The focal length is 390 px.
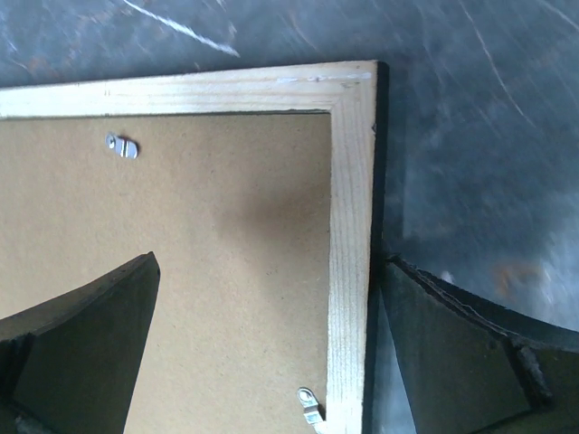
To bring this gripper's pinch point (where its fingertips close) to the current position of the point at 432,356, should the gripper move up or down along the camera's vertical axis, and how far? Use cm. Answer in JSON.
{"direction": "down", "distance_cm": 1.9}

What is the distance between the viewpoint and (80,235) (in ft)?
0.730

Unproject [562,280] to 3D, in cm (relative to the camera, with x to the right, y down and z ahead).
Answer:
(8.9, 2.1, 13.2)

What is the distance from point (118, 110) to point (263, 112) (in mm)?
77

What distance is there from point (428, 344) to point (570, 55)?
0.093 m

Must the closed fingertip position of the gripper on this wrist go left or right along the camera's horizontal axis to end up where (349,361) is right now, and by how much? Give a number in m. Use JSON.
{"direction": "right", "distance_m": 0.033}

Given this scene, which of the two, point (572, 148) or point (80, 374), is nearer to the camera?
point (80, 374)

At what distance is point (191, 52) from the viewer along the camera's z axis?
0.554ft

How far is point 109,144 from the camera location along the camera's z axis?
0.645ft

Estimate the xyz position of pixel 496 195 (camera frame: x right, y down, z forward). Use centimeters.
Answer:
(6.9, -0.7, 13.4)

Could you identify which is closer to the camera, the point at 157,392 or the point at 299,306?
the point at 299,306

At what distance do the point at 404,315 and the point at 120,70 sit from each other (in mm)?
170

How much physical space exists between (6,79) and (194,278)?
171mm

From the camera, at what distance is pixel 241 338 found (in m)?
0.186

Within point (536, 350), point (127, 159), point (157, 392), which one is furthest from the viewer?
point (157, 392)

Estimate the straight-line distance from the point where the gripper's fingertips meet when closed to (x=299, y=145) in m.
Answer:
0.047

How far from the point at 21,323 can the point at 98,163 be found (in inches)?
5.57

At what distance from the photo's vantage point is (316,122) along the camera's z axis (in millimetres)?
148

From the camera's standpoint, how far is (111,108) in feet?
0.600

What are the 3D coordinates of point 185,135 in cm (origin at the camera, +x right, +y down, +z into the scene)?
(-4.7, -3.7, 17.5)

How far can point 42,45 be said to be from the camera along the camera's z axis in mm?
206

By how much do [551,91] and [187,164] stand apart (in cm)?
13.9

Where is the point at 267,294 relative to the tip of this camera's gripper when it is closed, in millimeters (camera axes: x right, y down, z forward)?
(-1, 17, 25)

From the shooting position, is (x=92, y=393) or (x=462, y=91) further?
(x=462, y=91)

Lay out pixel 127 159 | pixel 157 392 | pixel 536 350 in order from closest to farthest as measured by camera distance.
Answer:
pixel 536 350 < pixel 127 159 < pixel 157 392

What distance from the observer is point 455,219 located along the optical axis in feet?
0.462

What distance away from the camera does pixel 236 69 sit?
162 millimetres
